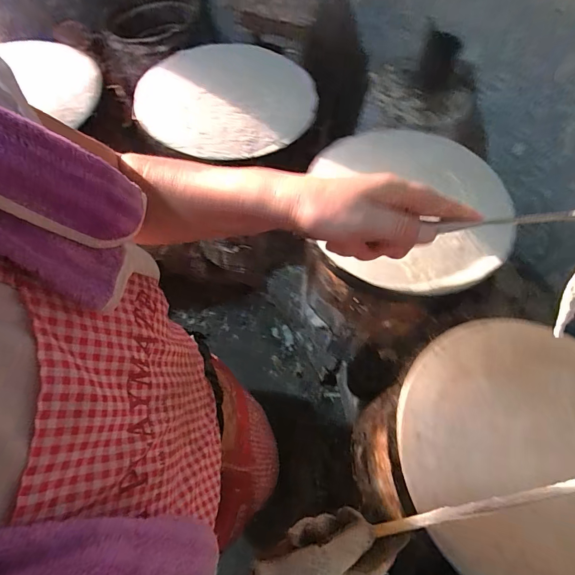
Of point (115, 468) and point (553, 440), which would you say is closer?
point (115, 468)

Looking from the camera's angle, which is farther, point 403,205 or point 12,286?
point 403,205

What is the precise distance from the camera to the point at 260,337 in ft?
4.858

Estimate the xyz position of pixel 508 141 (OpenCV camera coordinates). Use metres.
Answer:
(0.646, -0.423, 1.062)

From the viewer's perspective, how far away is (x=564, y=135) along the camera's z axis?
97.3cm

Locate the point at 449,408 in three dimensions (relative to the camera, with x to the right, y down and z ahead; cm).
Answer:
(24.0, 17.9, 52.3)

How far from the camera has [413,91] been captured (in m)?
0.997

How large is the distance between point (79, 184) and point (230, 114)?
65.6cm

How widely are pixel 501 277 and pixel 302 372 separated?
0.831 m

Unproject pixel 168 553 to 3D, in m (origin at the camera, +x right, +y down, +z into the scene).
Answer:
(-0.071, 0.159, 0.210)

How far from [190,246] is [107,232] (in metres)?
1.038

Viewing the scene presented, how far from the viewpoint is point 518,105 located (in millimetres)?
994

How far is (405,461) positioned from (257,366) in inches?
39.81

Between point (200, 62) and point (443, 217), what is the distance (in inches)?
32.80

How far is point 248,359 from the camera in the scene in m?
1.459

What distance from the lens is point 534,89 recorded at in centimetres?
94.9

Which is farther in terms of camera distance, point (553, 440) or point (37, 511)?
point (553, 440)

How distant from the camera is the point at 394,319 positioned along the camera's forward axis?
730 mm

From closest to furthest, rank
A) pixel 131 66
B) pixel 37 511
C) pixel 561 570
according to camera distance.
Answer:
pixel 37 511 → pixel 561 570 → pixel 131 66

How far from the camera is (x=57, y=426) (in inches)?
7.69

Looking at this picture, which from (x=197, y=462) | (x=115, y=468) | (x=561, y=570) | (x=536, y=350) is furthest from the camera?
(x=536, y=350)

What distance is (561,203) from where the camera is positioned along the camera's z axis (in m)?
1.065

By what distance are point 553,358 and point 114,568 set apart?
0.614m
